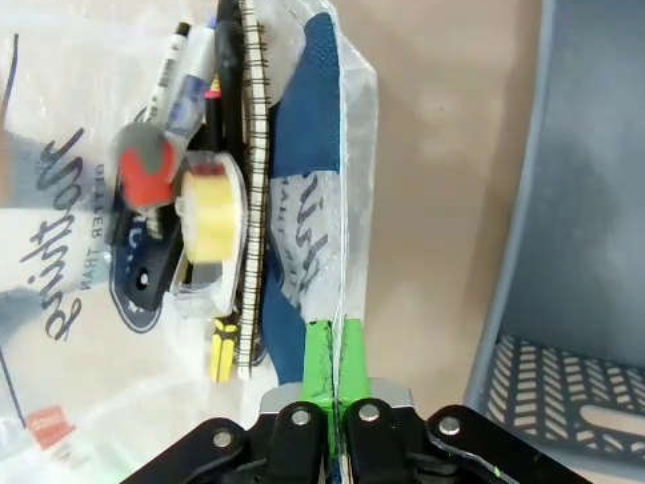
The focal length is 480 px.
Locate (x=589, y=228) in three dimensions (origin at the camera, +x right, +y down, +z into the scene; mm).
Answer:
(167, -9, 271)

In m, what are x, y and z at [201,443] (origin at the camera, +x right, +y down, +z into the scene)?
(-0.025, 0.043, 0.095)

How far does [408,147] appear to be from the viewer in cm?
32.7

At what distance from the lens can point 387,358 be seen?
342 mm

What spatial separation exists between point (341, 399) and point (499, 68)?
26.7 cm

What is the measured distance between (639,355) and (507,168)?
0.15 meters

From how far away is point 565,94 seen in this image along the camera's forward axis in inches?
10.52

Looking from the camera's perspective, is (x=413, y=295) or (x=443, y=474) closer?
(x=443, y=474)

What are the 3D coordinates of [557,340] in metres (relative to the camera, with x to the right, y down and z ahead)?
(0.152, 0.063, 0.282)

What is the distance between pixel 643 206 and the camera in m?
0.26

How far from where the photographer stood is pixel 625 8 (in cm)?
24.5

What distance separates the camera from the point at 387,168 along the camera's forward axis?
333mm

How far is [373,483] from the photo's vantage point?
82 mm

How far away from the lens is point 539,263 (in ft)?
0.93

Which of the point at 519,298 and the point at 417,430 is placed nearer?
the point at 417,430

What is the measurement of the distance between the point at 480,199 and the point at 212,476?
0.889 ft

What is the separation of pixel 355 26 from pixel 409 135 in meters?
0.09

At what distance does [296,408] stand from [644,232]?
0.26 meters

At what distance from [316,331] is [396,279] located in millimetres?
202

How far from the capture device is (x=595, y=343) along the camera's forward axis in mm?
274
